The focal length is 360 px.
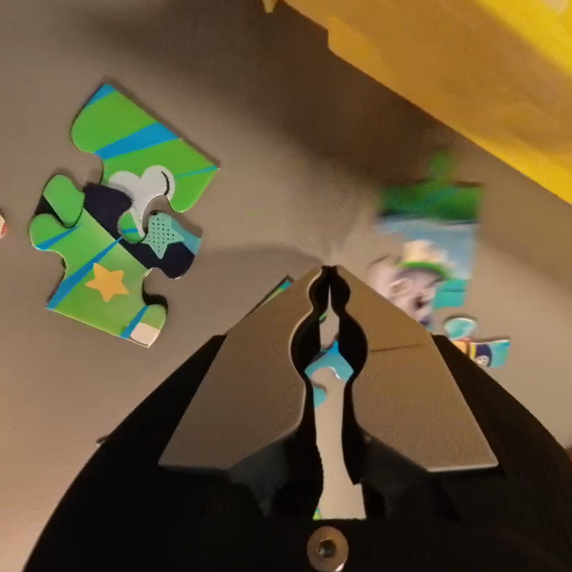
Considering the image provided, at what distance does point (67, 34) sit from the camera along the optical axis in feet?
0.441

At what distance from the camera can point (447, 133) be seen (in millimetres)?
141

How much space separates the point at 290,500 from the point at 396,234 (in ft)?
0.500

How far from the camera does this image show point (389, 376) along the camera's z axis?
0.080 meters

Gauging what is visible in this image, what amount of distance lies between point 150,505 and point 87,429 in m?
0.150

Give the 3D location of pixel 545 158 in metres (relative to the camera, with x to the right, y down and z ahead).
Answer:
(0.084, -0.041, 0.107)

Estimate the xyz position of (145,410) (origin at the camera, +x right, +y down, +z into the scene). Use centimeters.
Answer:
(-2.9, 2.7, 7.9)

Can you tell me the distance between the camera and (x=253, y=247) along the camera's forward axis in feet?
0.515

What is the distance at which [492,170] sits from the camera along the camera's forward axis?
0.474 ft

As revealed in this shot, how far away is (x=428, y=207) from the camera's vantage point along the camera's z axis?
15.0cm

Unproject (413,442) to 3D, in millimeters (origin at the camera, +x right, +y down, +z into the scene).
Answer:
(25, 30, 65)

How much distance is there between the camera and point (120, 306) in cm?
16.5

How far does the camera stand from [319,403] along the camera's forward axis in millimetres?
183

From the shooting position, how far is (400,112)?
0.139 meters
